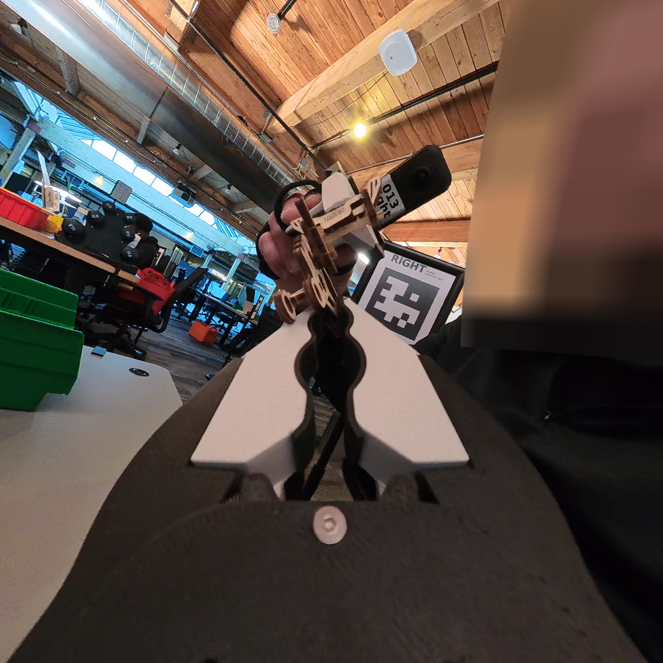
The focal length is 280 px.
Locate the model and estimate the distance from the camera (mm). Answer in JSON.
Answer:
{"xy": [319, 244], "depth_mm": 124}

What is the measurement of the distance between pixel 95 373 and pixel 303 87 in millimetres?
3953

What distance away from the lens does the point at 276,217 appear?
0.809ft

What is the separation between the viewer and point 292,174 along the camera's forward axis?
3.915 metres

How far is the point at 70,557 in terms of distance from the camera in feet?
0.626

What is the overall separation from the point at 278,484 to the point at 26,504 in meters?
0.273

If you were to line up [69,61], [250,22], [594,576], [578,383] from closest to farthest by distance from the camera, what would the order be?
[594,576], [578,383], [250,22], [69,61]

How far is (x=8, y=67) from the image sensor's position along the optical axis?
4.846m

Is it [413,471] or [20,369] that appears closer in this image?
[413,471]

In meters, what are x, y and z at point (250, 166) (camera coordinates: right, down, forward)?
(-1.184, -2.400, 4.049)

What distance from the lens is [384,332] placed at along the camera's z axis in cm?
10.7

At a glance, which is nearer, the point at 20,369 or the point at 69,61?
the point at 20,369

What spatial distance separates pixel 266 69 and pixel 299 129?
73.9cm

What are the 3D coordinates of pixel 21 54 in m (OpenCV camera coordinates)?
(-5.421, -4.853, 4.871)

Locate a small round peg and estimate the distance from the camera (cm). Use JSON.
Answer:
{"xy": [287, 305], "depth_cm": 11.0}

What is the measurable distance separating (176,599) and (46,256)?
180.1cm

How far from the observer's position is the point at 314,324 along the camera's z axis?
0.382 feet

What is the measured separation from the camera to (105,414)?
1.186ft

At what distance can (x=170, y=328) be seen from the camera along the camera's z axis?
4666 mm
